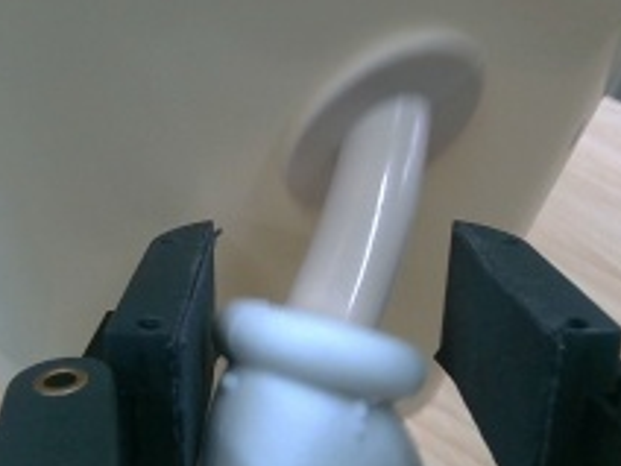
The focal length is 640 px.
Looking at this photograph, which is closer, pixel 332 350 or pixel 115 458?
pixel 115 458

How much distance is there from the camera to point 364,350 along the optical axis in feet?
0.26

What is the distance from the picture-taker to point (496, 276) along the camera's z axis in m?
0.09

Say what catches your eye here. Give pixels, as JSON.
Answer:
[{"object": "round collar", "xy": [443, 83]}]

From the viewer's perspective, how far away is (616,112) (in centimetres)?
51.3

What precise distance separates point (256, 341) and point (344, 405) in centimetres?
1.3

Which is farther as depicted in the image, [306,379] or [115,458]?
[306,379]

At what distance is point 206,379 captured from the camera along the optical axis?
86 mm

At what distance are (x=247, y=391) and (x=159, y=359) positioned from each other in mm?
14

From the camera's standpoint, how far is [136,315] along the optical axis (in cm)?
7.4

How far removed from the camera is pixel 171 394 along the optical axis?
7.0 cm

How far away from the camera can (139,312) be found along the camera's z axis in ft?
0.24

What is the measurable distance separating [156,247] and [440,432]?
0.759ft

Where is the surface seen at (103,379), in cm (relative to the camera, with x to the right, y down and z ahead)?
(-2.1, 1.5, 6.5)

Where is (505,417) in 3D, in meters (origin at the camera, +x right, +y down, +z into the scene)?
(0.025, 0.024, 0.084)

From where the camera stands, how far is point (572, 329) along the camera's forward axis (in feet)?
0.24
